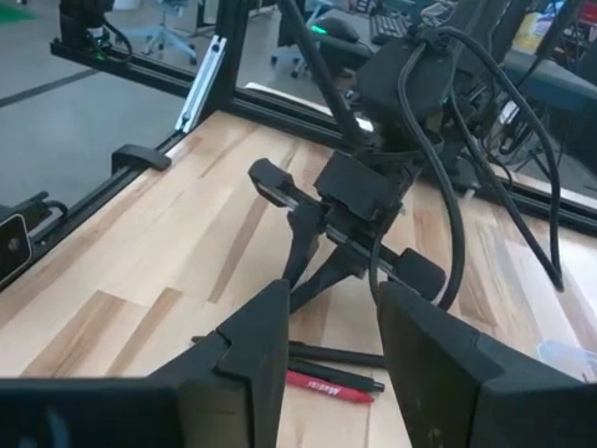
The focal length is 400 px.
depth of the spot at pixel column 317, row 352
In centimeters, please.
Approx. 31.0 centimeters

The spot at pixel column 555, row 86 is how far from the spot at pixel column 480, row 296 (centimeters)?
Approx. 95.0 centimeters

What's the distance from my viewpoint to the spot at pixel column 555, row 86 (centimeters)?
Approx. 109.6 centimeters

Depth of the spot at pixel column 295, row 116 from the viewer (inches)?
Approx. 26.3 inches

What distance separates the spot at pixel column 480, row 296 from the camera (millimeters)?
Approx. 432 millimeters

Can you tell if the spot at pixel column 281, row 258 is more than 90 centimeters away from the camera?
No

